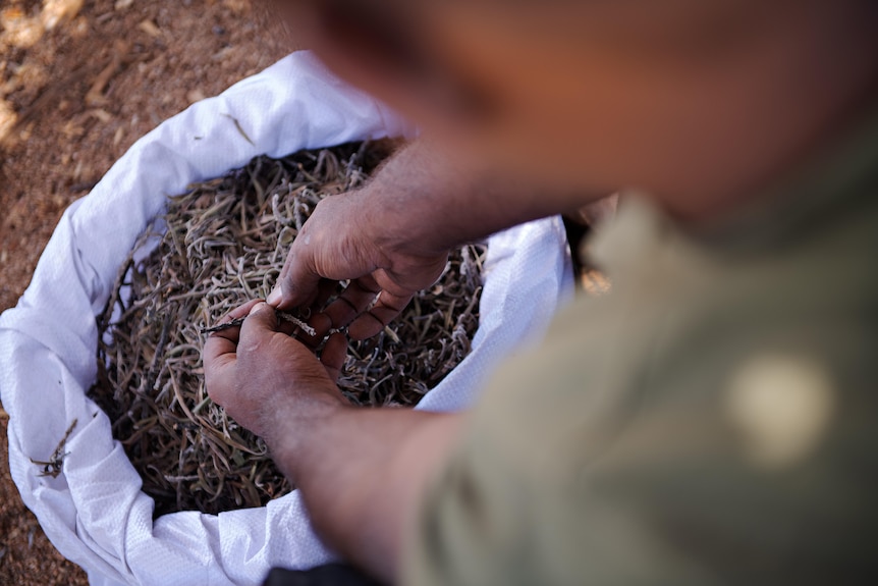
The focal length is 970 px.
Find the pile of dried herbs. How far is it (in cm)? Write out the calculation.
Location: (231, 273)
Edges: (115, 426), (390, 151)
Size in the image = sqrt((390 - 115)^2 + (426 - 151)^2) = 389 px
Real size ≈ 33.0 cm
Depth = focal length * real size / size in the image = 970 * 33.0 / 389 = 82.3 cm
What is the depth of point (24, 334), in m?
0.799
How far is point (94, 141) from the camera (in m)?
1.064
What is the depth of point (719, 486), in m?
0.382
